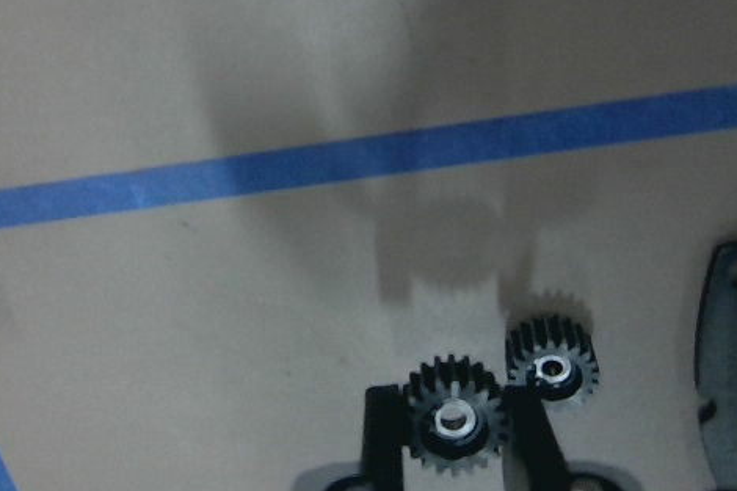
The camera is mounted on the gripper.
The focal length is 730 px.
### the bearing gear at <455, 396> how wide
(Unit: m) A rough figure will do. Reply in plain English.
About 0.02 meters.

### Report the depth value at the bearing gear at <455, 396>. (Unit: m) A rough figure will do. Reply in plain English.
Somewhere near 0.15 meters.

